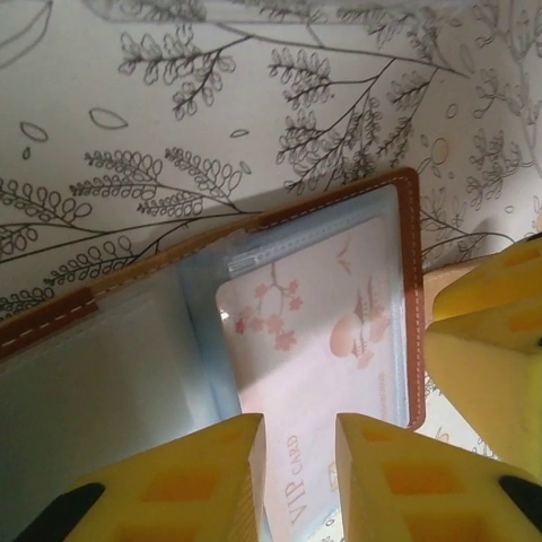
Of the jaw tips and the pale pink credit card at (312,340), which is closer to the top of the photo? The pale pink credit card at (312,340) is closer to the top edge than the jaw tips.
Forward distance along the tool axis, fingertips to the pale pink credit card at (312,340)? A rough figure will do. About 1 in along the axis.
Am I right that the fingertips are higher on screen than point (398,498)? Yes.
